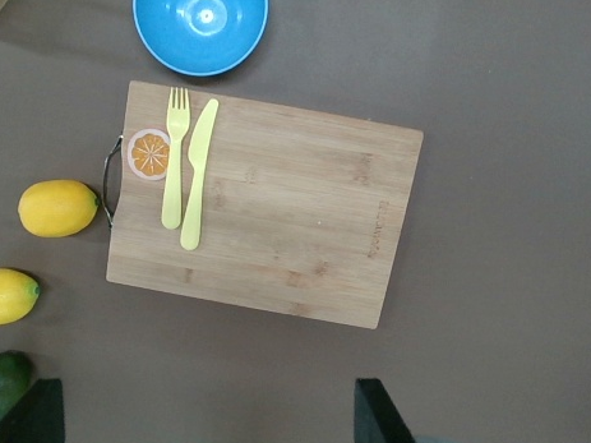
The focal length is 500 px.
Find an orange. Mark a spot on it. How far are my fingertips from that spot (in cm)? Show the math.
Where the fingertips would meet: pixel (210, 389), depth ≈ 16.4 cm
Orange: pixel (148, 151), depth ≈ 55.4 cm
Ahead = object depth - fingertip depth = 55.4 - 16.4 = 39.0 cm
Right of the fingertips ≈ -9.4 cm
Down from the fingertips ≈ -11.9 cm
Distance = √(ahead² + right² + down²) = √(39.0² + (-9.4)² + (-11.9)²) = 41.8 cm
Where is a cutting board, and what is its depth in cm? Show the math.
Position in the image: (306, 189)
Edges: (121, 181), (400, 230)
Size in pixels = √((400 - 121)² + (230 - 181)²) = 283 px
Real size ≈ 32.3 cm
Depth = focal length × real size / size in pixels = 500 × 32.3 / 283 = 57.1 cm
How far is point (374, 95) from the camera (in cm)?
55.0
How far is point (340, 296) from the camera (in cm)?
58.2
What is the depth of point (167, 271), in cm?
58.5
